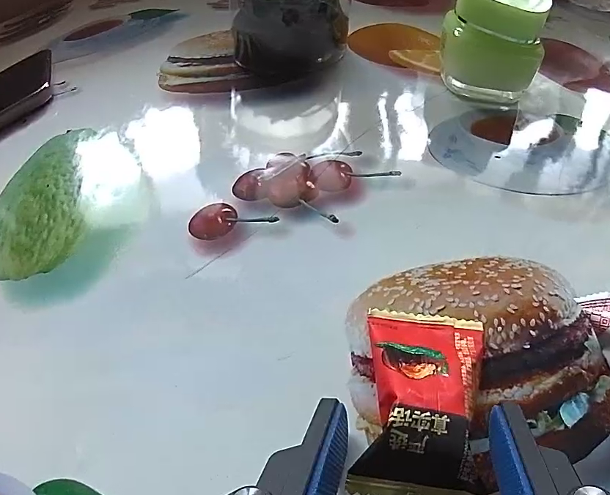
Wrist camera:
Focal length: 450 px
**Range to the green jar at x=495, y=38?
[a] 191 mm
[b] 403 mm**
[a]

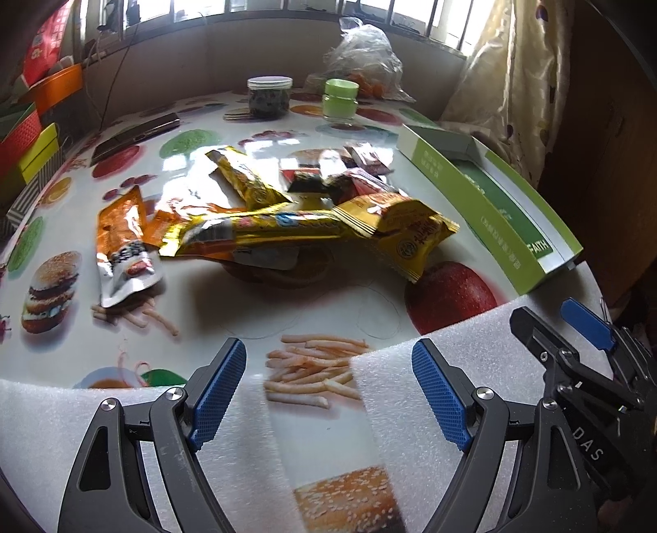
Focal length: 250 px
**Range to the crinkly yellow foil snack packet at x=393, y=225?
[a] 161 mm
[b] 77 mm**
[a]

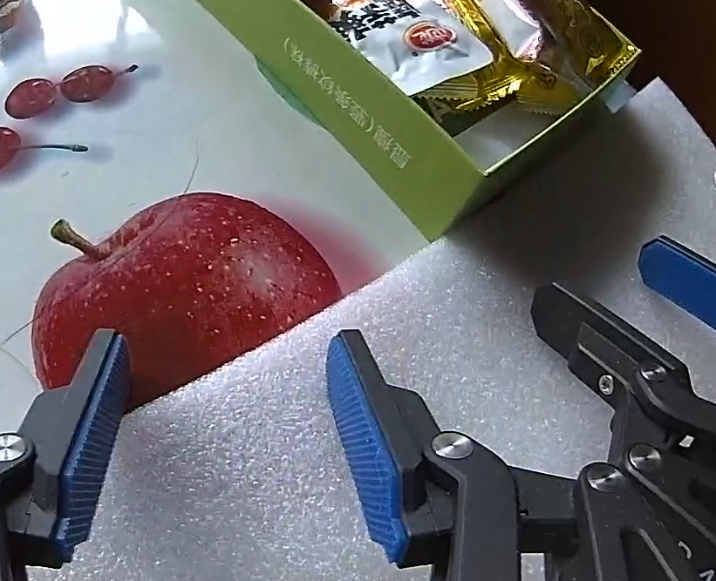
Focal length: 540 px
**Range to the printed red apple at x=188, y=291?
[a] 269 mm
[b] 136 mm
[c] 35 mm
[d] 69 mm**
[b]

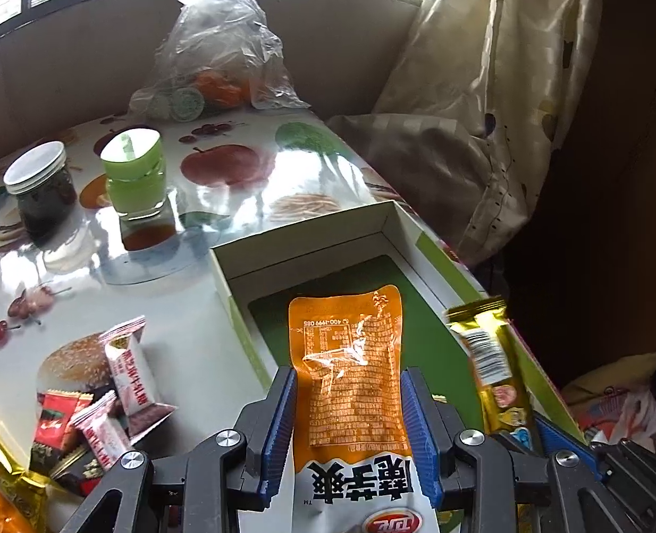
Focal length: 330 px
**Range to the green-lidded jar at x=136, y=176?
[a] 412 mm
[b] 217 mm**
[b]

